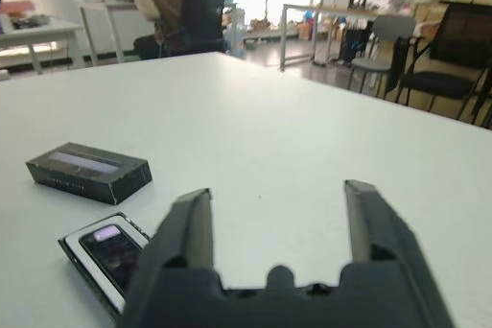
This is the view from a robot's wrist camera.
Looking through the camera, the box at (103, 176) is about 28.3 centimeters away.
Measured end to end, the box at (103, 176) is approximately 12.0 centimeters.
